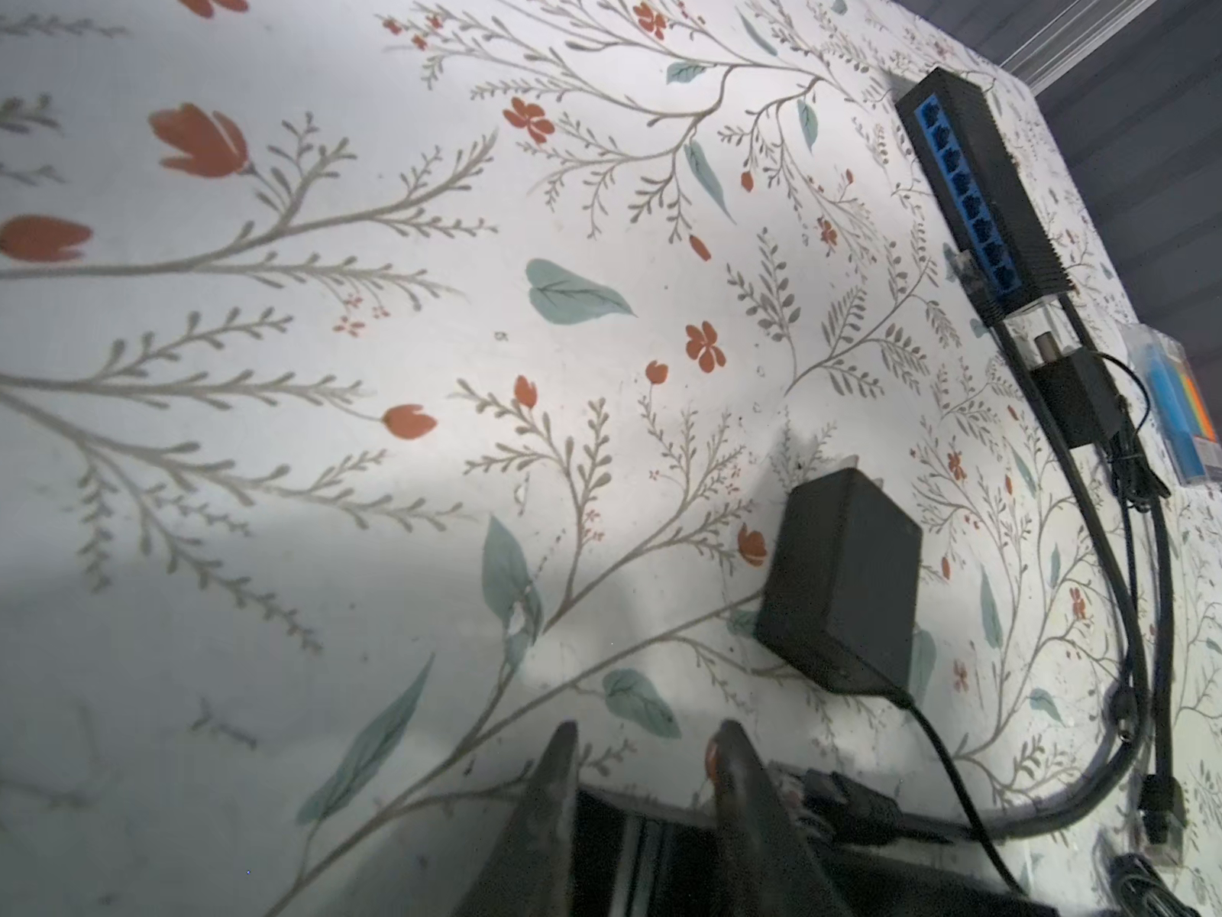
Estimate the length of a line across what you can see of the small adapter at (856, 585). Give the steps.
Real size ≈ 4.1 cm
Edges: (767, 580), (915, 589)
Size in the image = √((915 − 767)² + (589 − 580)²) = 148 px
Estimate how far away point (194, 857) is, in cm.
7.6
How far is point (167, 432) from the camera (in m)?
0.087
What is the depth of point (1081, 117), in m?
0.559
